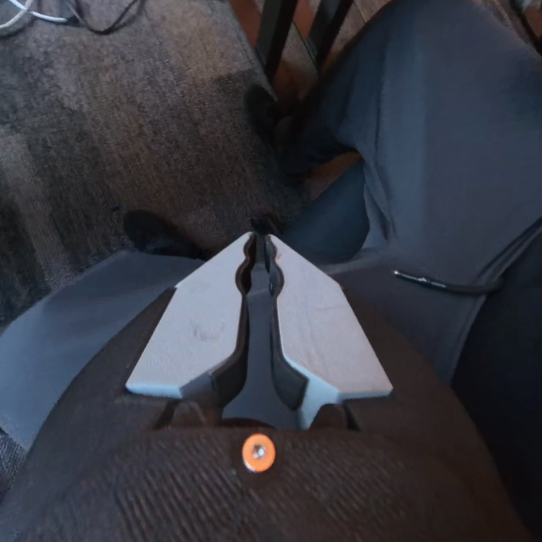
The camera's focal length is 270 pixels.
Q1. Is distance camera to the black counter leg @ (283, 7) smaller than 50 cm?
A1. No

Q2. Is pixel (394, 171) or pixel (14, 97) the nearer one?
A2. Pixel (394, 171)

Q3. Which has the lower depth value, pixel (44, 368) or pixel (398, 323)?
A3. Pixel (44, 368)

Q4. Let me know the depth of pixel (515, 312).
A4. 18.4 cm

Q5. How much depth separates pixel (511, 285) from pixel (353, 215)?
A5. 12.2 cm

